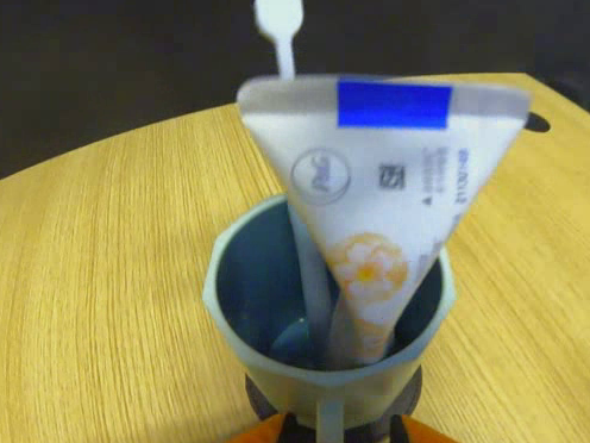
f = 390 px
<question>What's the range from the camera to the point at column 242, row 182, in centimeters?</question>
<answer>~32.8 cm</answer>
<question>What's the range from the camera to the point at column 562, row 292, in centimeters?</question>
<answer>~21.0 cm</answer>
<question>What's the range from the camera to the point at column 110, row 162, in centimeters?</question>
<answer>~37.1 cm</answer>
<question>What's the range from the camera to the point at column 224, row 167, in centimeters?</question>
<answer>~34.5 cm</answer>
